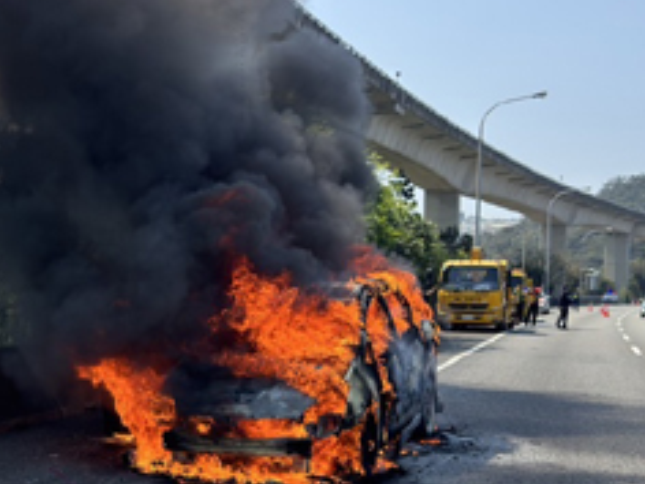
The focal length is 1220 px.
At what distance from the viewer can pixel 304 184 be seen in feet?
41.8

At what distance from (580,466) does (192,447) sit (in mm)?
3646

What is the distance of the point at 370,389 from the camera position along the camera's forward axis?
937 cm

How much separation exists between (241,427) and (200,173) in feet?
13.6

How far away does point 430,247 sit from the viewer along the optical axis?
49.7 meters

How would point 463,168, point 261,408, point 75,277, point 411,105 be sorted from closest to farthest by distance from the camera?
point 261,408
point 75,277
point 411,105
point 463,168

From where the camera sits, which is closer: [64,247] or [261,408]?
[261,408]

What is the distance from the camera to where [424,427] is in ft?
38.8

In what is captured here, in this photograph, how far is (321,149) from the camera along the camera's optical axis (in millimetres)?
14723

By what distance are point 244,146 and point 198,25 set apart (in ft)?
7.25

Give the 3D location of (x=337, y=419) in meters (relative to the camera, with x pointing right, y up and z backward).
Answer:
(0.11, -1.28, -8.86)

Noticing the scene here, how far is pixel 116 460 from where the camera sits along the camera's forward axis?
9961mm

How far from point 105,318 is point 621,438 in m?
5.57

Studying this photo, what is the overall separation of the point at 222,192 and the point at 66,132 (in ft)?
10.1

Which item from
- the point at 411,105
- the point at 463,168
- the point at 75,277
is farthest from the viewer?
the point at 463,168

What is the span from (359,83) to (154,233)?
6.85 meters

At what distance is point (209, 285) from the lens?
405 inches

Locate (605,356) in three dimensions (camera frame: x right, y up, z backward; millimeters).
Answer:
(6186, -2560, -27873)

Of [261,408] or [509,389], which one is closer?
[261,408]

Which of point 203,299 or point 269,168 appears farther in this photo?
point 269,168

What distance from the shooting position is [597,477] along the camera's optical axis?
10050mm

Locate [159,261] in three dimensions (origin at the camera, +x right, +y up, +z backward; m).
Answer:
(-1.39, -0.16, -10.43)

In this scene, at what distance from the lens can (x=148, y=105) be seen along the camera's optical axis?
511 inches
